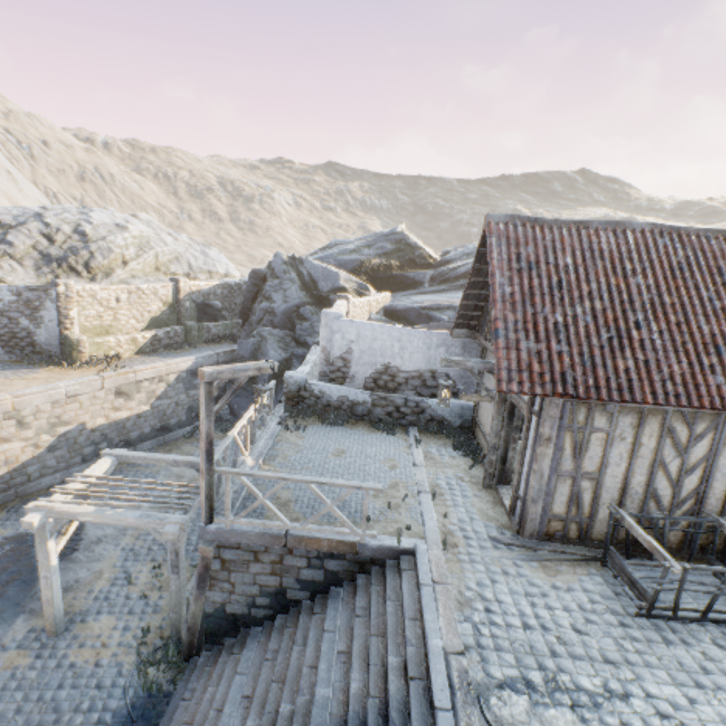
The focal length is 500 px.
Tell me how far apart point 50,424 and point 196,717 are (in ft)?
39.0

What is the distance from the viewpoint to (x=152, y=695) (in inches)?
354

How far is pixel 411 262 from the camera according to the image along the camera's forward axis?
104ft

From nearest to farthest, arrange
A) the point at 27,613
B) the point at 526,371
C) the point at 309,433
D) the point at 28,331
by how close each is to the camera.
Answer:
the point at 526,371 < the point at 27,613 < the point at 309,433 < the point at 28,331

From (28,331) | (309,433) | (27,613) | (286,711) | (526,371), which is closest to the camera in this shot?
(286,711)

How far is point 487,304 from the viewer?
13110 mm

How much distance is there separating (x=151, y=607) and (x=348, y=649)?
6121 millimetres

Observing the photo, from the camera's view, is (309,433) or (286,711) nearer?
(286,711)

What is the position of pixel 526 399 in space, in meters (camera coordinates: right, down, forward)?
(3.24, 0.75, 10.06)

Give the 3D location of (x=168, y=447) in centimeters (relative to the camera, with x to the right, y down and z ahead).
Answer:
(-815, 356, 2017)

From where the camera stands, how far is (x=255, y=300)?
90.0 feet

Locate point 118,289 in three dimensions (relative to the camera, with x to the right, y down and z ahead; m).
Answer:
(-10.75, -3.19, 21.44)

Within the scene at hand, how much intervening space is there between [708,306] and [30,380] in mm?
19541

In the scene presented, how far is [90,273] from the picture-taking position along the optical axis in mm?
25990

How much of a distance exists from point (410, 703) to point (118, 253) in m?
28.2

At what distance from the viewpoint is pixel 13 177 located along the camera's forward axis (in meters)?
75.0

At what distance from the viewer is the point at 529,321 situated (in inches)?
372

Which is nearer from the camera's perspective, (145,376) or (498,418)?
(498,418)

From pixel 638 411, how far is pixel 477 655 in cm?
501

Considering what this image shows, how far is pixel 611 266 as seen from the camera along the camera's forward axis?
1035 cm

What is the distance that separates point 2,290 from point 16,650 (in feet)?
47.0

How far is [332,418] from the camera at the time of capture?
15.0 meters

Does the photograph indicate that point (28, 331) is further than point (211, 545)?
Yes
